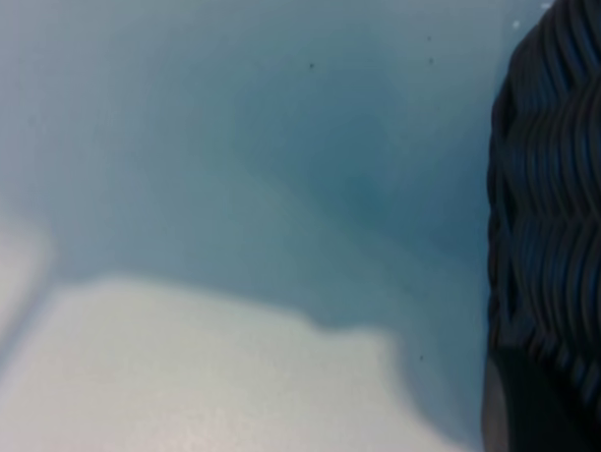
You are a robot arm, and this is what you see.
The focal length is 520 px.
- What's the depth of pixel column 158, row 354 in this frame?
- 5.8 in
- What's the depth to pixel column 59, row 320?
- 5.6 in
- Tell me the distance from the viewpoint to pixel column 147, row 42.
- 5.6 in
